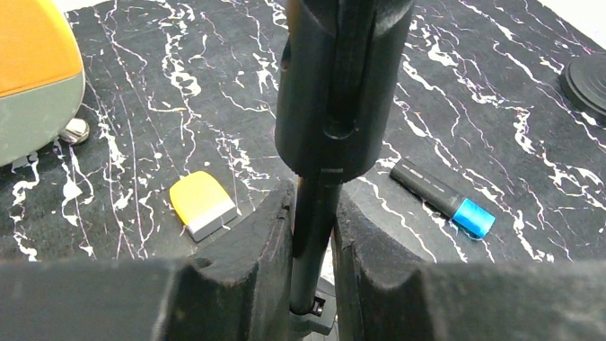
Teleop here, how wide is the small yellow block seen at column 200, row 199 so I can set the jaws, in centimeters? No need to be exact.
4 centimeters.

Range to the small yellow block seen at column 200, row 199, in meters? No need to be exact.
0.34 meters.

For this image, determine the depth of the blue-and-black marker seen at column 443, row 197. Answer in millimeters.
372 millimeters.

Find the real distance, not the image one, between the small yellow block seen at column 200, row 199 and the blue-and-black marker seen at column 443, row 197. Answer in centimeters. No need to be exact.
23 centimeters.

